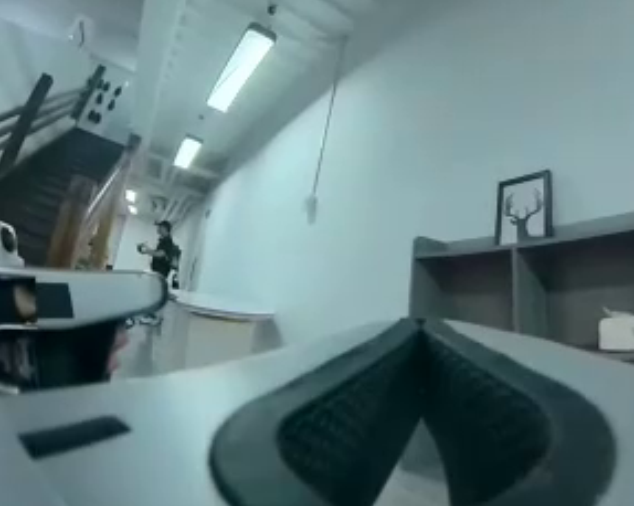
the spot at (453, 62) camera range - 103.0cm
lens-to-spot at (365, 312) distance - 125.8cm
estimated depth of the spot at (442, 171) - 101.1cm
the spot at (458, 124) range from camera - 97.3cm
